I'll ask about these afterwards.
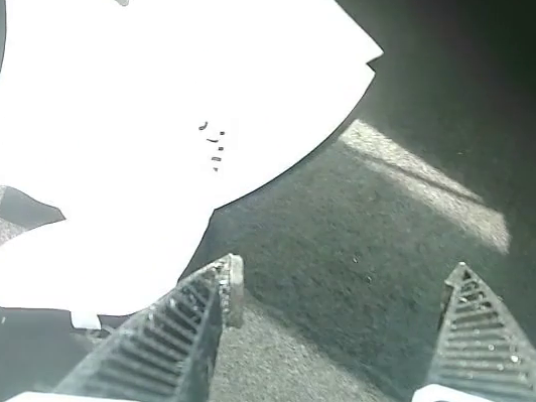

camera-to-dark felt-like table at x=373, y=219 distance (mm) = 264
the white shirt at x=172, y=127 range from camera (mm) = 276
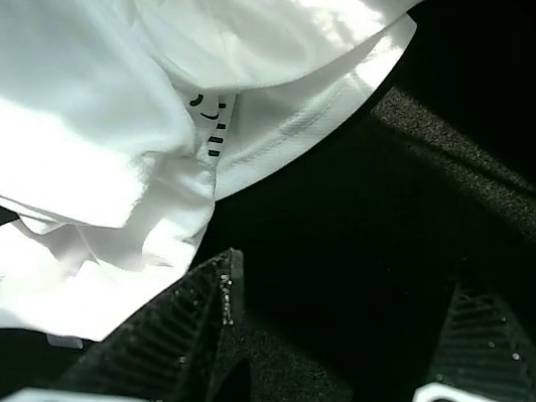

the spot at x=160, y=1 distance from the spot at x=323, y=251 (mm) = 135
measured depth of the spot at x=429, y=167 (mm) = 216
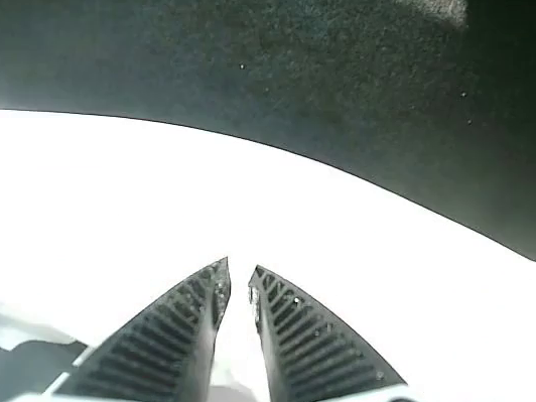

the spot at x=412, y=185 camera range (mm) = 171
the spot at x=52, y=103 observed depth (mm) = 172
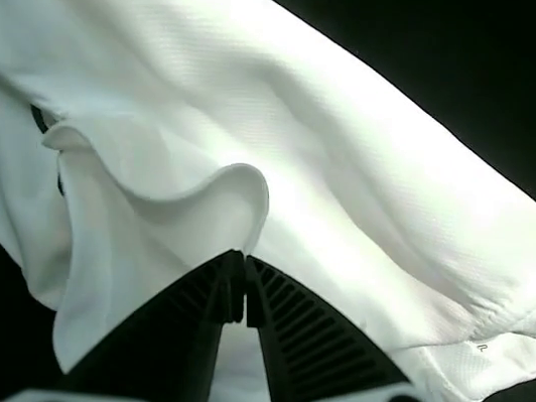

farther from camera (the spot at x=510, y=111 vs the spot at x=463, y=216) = spot at x=510, y=111
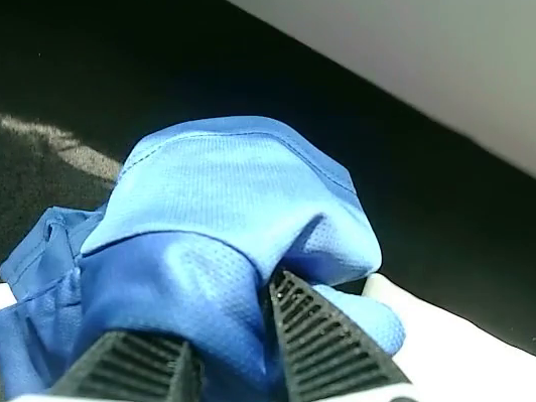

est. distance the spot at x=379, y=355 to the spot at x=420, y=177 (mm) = 328
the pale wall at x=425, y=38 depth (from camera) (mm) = 375
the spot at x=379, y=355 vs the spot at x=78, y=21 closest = spot at x=379, y=355
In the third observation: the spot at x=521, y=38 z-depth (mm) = 178
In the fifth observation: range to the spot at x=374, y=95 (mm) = 414
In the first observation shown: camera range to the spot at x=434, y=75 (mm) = 279
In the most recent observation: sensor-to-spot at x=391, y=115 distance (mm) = 411
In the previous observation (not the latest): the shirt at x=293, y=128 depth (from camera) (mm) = 155
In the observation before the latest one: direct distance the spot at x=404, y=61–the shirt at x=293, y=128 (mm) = 54
